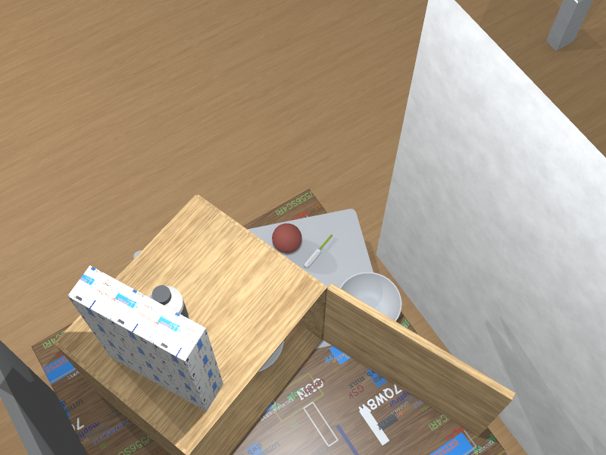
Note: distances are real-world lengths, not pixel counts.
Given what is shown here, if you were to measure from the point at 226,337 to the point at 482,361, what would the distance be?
1.072 meters

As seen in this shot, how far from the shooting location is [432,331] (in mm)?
2456

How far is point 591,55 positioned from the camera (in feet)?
9.644

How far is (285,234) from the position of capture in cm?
173.1

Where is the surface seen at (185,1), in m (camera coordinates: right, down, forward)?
(-0.450, -0.866, 3.048)

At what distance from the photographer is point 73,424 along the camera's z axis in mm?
1612

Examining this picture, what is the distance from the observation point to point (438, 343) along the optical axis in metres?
2.438

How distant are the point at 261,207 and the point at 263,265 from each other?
1.204 metres

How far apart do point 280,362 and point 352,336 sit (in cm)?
19.1

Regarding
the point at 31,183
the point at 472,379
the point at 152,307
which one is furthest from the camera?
the point at 31,183

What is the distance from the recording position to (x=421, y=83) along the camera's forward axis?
1.718 meters

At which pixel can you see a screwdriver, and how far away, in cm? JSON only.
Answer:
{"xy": [314, 255], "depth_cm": 176.7}

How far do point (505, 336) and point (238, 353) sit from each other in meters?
0.888

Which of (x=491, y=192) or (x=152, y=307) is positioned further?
(x=491, y=192)

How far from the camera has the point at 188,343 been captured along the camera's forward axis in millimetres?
1088

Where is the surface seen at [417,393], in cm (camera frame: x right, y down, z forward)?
(23.1, 33.6, 160.9)

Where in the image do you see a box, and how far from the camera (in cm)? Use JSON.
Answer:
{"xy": [148, 337], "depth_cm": 109.2}

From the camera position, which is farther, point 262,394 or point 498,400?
point 262,394

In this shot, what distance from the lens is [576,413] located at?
6.160 ft
